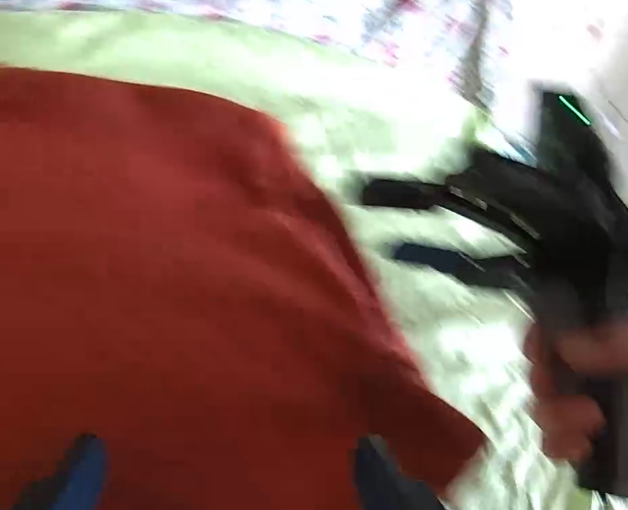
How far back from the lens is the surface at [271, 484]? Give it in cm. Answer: Somewhere near 16.3 cm.
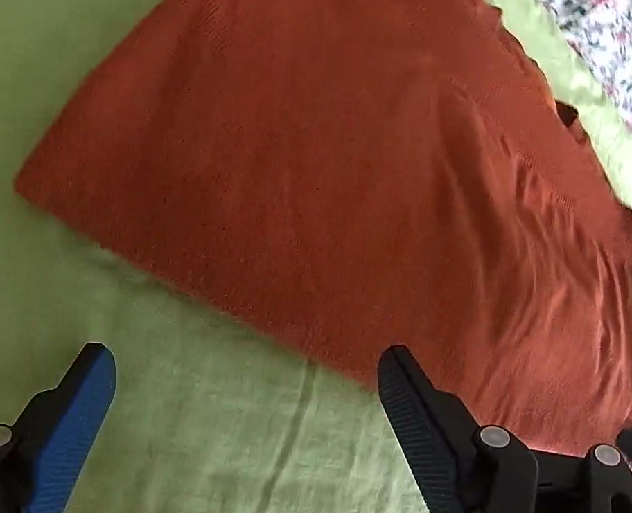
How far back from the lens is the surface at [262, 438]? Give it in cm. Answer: Somewhere near 13.0 cm.
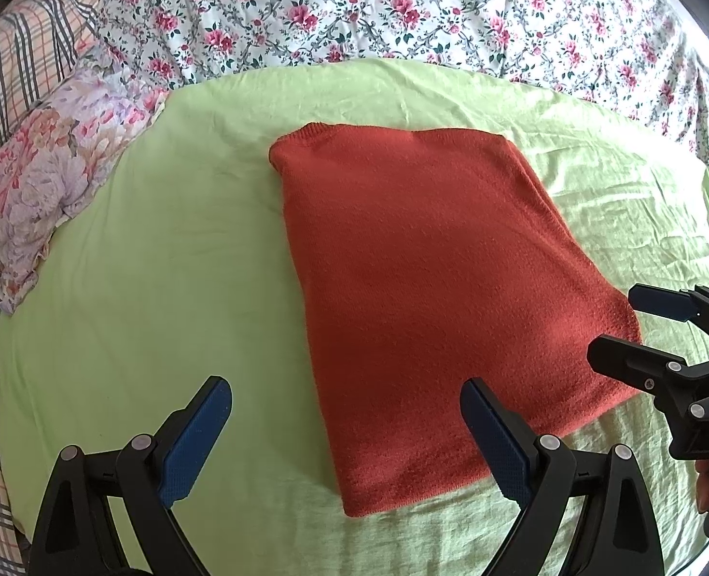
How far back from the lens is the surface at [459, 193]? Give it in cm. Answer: Somewhere near 22.3 cm.
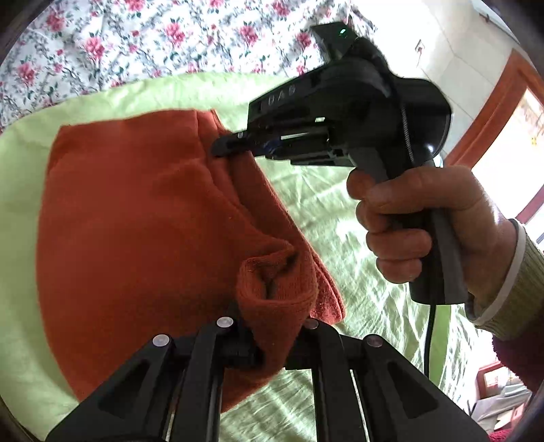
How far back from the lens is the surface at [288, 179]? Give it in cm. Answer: Somewhere near 25.8 cm.
